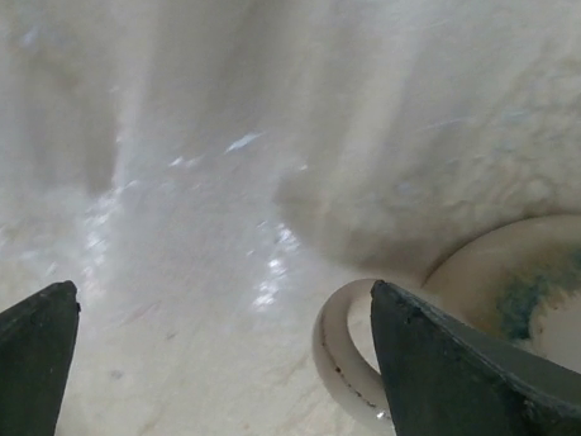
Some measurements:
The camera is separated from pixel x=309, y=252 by 7.3 in.
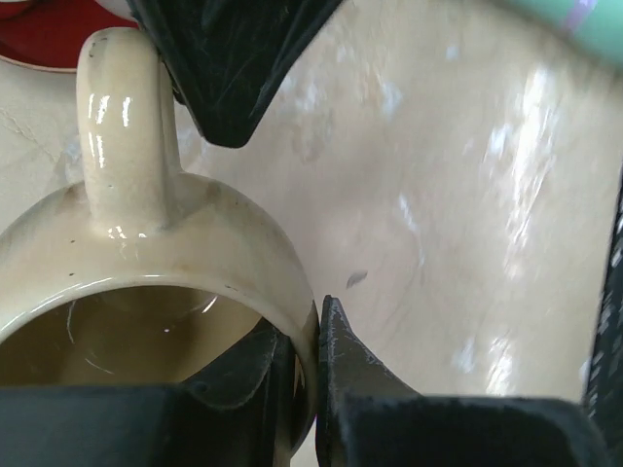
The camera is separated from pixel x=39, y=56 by 11.4 in.
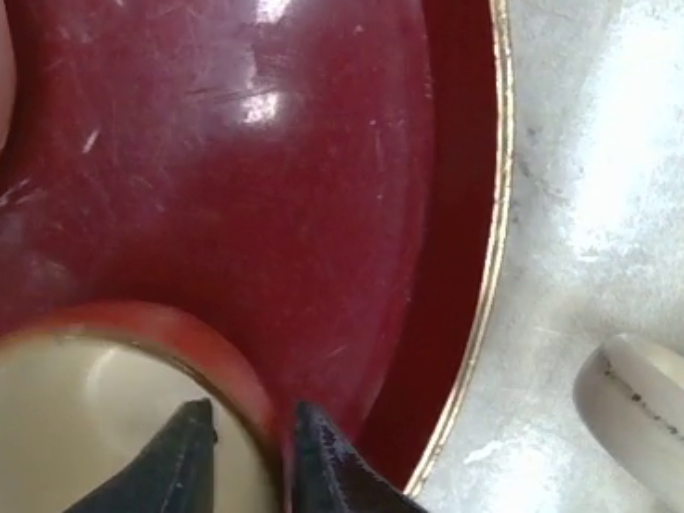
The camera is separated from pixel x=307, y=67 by 6.7 in.
